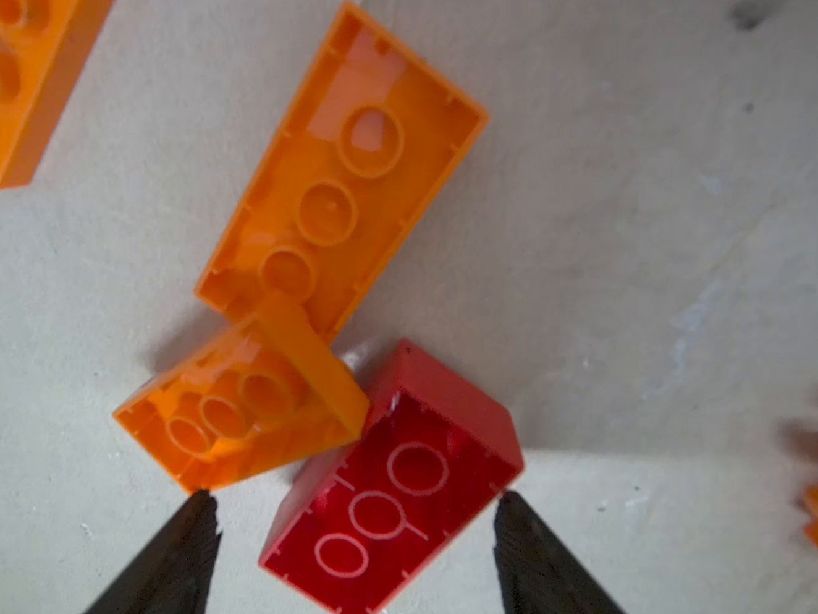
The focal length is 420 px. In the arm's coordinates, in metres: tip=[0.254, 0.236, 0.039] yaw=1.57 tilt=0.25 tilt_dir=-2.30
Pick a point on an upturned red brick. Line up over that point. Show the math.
Upturned red brick: pixel (392, 493)
Spot straight below the gripper: (355, 508)
Error right in the picture ≈ 0.008 m
Error up in the picture ≈ 0.006 m
Picture right, in the arm's axes = (cos(yaw), sin(yaw)) = (cos(1.57), sin(1.57)) = (0.001, 1.000)
Picture up, in the arm's axes = (-sin(yaw), cos(yaw)) = (-1.000, 0.001)
Move = error right * picture right + error up * picture up = 0.008 * (0.001, 1.000) + 0.006 * (-1.000, 0.001) = (-0.006, 0.008) m
New position = tip + move = (0.254, 0.236) + (-0.006, 0.008) = (0.248, 0.244) m
Distance to move = sqrt((-0.006)^2 + 0.008^2) = 0.010 m
Lined up before the move (within 0.02 m)? 0.010 < 0.02, so yes
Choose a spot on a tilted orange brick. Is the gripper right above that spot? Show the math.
Tilted orange brick: pixel (244, 418)
Spot straight below the gripper: (355, 508)
Error right in the picture ≈ -0.026 m
Error up in the picture ≈ 0.021 m
Picture right, in the arm's axes = (cos(yaw), sin(yaw)) = (cos(1.57), sin(1.57)) = (0.001, 1.000)
Picture up, in the arm's axes = (-sin(yaw), cos(yaw)) = (-1.000, 0.001)
Move = error right * picture right + error up * picture up = -0.026 * (0.001, 1.000) + 0.021 * (-1.000, 0.001) = (-0.021, -0.026) m
New position = tip + move = (0.254, 0.236) + (-0.021, -0.026) = (0.233, 0.210) m
Distance to move = sqrt((-0.021)^2 + (-0.026)^2) = 0.033 m
Lined up (within 0.02 m)? 0.033 >= 0.02, so no
